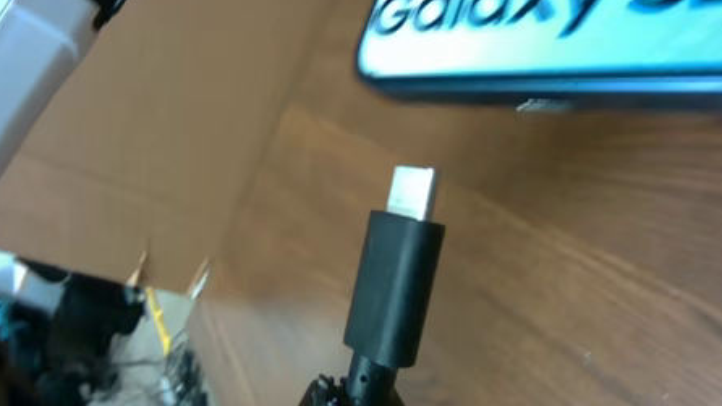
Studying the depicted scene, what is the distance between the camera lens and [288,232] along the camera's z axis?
74.2 cm

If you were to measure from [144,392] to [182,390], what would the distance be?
0.42m

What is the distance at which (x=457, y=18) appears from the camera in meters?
0.08

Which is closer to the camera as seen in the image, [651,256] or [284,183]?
[651,256]

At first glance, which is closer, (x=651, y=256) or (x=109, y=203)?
(x=651, y=256)

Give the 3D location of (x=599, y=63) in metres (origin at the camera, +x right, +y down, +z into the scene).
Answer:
(0.029, -0.017, 0.063)

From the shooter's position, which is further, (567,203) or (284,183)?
(284,183)

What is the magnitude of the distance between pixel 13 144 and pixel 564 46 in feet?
0.67

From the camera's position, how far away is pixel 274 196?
812 mm

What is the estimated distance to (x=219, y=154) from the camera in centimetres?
87.0

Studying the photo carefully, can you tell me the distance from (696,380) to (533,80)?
32.7 cm

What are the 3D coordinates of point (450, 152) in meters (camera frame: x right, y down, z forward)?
(0.092, -0.051, 0.541)

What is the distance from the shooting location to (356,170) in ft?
2.17

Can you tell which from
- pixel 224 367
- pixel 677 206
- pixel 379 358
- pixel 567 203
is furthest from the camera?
pixel 224 367

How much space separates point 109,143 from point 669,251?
2.378ft

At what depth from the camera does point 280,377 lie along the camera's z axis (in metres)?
0.64

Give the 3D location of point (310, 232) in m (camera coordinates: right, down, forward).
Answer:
(-0.067, 0.039, 0.700)

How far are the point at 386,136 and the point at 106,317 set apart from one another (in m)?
3.21

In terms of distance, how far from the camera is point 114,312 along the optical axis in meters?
3.31

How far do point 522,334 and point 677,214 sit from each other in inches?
5.61

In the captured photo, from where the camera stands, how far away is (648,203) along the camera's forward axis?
369 millimetres

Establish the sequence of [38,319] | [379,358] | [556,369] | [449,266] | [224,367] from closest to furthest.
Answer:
[379,358] < [556,369] < [449,266] < [224,367] < [38,319]

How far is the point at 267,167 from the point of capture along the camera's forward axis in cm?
86.5
